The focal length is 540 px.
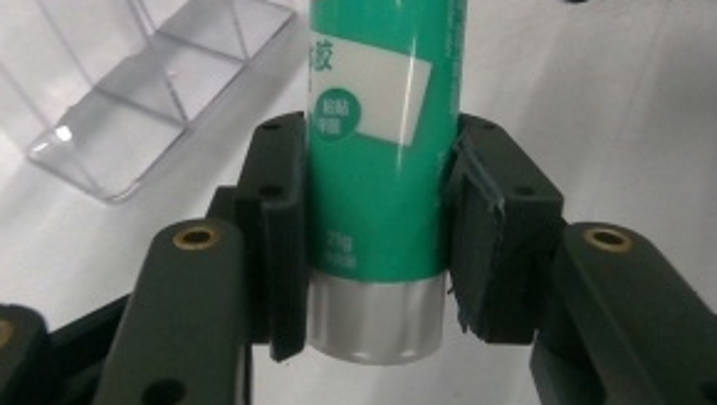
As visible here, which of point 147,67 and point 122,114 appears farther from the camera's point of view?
point 122,114

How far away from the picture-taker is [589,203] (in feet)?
0.597

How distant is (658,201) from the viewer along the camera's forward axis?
18.0 centimetres

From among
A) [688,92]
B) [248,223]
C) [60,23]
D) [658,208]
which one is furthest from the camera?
[688,92]

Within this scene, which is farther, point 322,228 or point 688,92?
point 688,92

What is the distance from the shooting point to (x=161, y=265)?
0.206ft

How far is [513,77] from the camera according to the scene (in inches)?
8.62

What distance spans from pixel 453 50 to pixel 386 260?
3.2cm

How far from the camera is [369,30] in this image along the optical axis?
74mm

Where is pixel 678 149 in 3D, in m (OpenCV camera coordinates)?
(0.112, -0.019, 0.192)

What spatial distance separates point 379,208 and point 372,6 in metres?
0.028

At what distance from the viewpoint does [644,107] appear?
0.205 meters

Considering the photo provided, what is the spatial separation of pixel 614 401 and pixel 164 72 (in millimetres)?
182

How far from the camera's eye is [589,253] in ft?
0.232

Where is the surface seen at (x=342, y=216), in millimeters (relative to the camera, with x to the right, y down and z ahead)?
(-3, 2, 80)

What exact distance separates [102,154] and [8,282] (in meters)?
0.058

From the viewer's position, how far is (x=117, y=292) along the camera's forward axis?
0.175 metres

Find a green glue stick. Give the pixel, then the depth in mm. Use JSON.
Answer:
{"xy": [379, 100], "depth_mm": 75}
